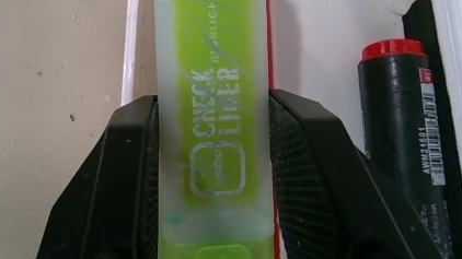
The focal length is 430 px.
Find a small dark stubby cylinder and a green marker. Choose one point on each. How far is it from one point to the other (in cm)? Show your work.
Small dark stubby cylinder: at (396, 90), depth ≈ 12.2 cm
Green marker: at (217, 202), depth ≈ 9.0 cm
Difference in the image plane ≈ 5.8 cm
Depth difference = 12.2 - 9.0 = 3.2 cm
Straight-line distance = sqrt(difference in the image plane^2 + depth difference^2) = sqrt(5.8^2 + 3.2^2) = 6.6 cm
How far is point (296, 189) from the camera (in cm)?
7.7
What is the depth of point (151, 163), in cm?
7.4
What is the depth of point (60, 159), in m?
0.13
